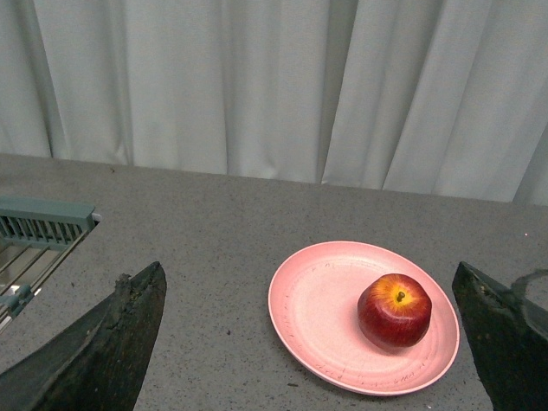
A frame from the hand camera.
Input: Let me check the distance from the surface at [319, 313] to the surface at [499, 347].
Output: Approximately 369mm.
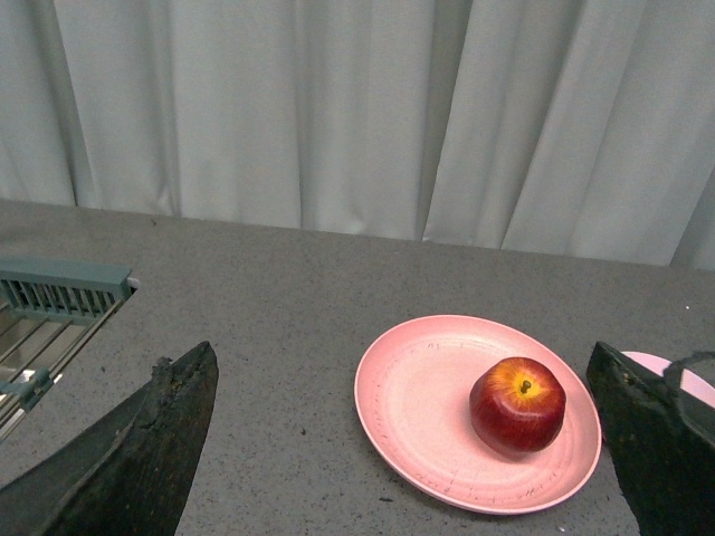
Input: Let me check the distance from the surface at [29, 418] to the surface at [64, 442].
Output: Approximately 53mm.
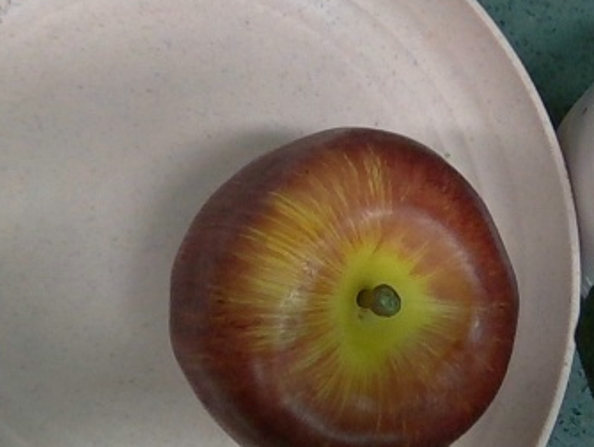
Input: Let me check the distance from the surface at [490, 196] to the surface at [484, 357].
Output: Approximately 87mm.
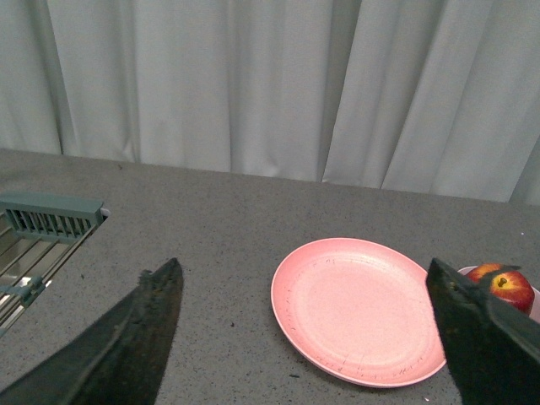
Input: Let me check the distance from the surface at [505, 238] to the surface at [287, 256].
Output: Approximately 422mm.
